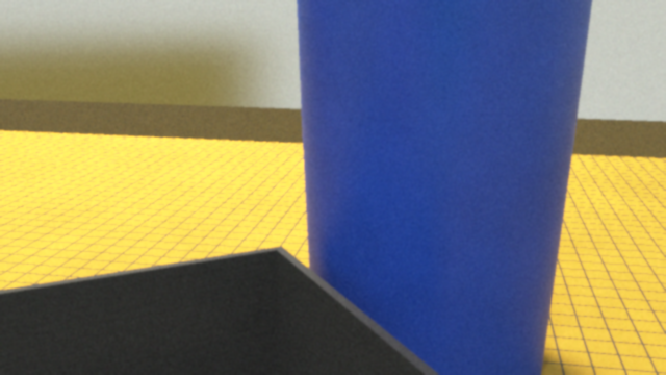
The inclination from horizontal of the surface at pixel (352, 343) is 90°.
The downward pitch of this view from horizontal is 15°.
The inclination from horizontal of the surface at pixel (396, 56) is 88°.
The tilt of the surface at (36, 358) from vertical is 0°.
